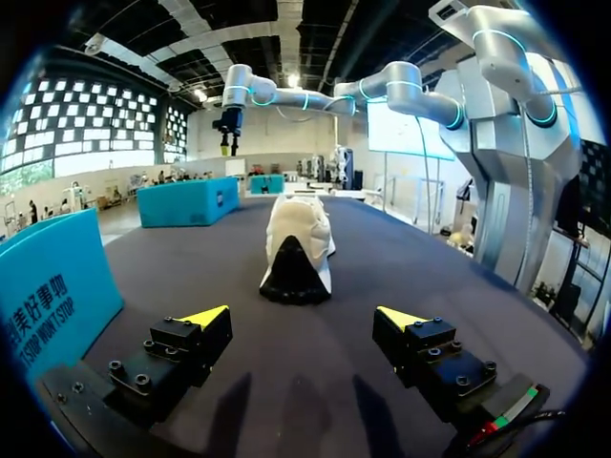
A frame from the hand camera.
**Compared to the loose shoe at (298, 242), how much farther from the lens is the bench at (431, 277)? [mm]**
66 mm

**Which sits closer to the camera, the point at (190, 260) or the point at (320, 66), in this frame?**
The point at (190, 260)

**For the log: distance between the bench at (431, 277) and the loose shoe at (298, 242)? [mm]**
238 mm

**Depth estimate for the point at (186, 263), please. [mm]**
327 mm

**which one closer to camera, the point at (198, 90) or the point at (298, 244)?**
The point at (298, 244)

